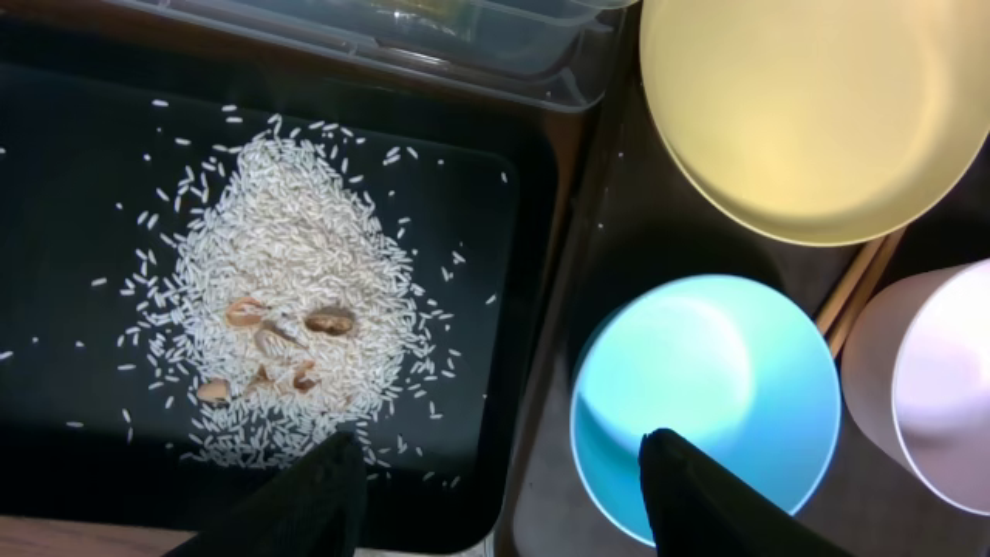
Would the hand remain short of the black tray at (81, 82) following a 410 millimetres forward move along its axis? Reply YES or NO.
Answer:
NO
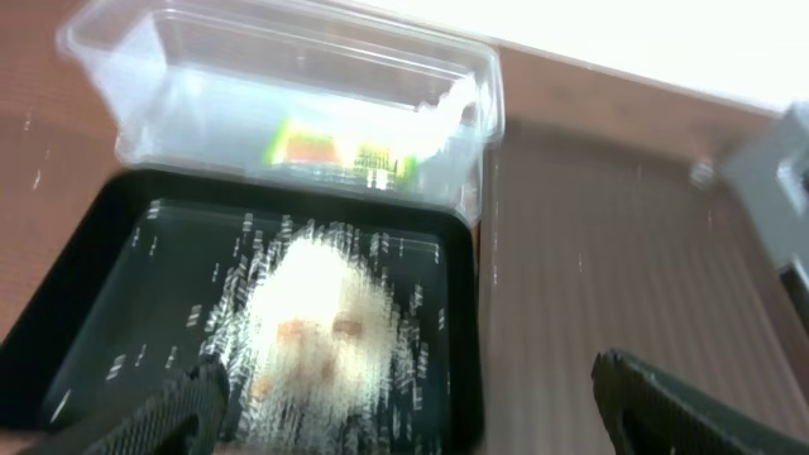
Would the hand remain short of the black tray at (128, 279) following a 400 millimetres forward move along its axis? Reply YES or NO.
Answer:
NO
